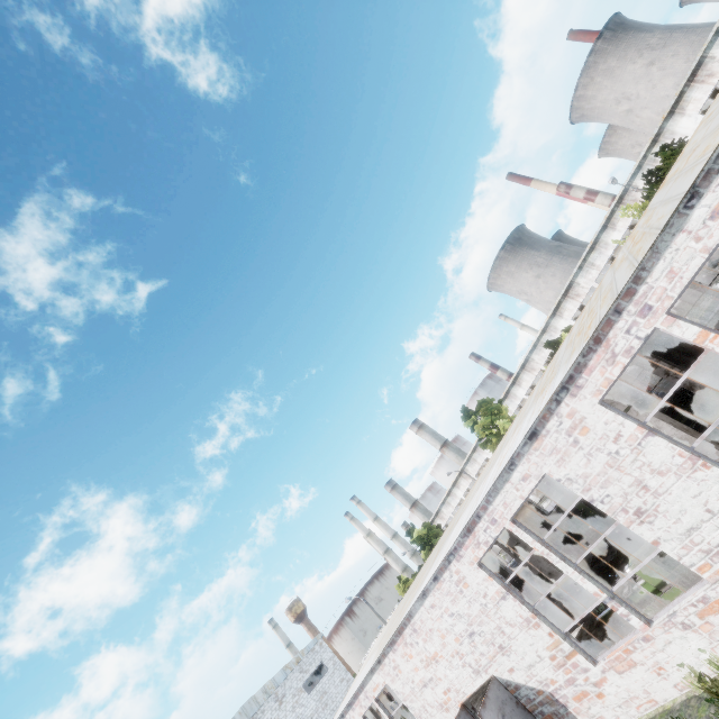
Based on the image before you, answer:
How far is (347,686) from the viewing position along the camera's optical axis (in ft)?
121

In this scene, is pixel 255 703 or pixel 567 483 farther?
pixel 255 703

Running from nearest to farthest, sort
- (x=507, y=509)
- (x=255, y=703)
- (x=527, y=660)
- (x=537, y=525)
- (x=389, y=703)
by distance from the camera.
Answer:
(x=507, y=509) → (x=527, y=660) → (x=537, y=525) → (x=255, y=703) → (x=389, y=703)

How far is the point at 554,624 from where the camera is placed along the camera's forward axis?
29.5ft

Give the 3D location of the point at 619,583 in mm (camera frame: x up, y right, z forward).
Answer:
(-4827, 5601, 7742)

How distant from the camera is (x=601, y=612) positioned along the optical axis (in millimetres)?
9305

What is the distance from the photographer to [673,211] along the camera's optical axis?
5.55 meters

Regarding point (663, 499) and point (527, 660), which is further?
point (527, 660)

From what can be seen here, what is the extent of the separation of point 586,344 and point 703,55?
37.3m

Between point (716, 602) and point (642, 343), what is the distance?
5.03 m

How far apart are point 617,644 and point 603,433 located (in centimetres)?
513

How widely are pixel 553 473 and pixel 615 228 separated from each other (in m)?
34.5

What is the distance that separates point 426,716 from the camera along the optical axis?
12859mm

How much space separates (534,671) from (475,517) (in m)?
4.36

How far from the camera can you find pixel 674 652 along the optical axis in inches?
287

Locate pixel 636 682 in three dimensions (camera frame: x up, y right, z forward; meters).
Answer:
(-7.10, 6.09, 7.90)

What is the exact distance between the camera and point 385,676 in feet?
45.5

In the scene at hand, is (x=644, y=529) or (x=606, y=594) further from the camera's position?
(x=606, y=594)

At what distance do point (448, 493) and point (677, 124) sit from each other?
1823 inches

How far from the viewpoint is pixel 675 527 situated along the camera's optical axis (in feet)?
22.2

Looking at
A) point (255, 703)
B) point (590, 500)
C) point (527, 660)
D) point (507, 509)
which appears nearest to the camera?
point (590, 500)

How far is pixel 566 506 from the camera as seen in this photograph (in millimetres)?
18844

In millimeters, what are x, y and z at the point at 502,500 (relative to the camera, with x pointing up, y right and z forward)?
(-3487, 3542, 8891)
